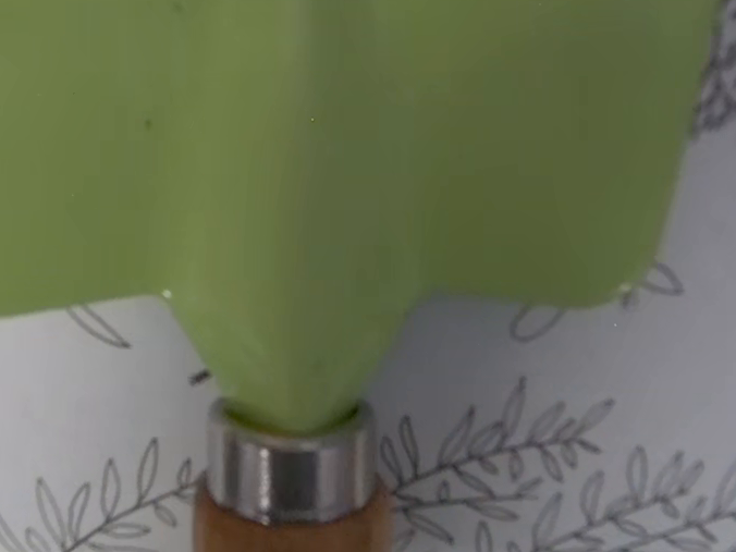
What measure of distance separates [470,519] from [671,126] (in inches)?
1.94

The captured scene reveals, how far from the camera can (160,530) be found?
93 mm

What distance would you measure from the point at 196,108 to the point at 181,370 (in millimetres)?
32

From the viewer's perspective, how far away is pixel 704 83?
0.249 ft

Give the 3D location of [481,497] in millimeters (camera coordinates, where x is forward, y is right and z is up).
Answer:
(93, 14, -26)

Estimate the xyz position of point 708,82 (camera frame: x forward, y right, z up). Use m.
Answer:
(0.076, 0.032, 0.017)

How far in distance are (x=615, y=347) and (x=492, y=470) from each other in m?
0.020

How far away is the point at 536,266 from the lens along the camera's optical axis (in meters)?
0.077

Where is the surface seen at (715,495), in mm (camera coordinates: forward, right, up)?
(94, 42, -25)

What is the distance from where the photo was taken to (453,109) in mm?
70

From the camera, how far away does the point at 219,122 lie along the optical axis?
66mm

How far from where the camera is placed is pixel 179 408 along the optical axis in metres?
0.087

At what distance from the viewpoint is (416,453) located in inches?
3.55

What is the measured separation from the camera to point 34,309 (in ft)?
0.234

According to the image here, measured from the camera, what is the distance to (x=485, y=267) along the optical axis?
76 millimetres
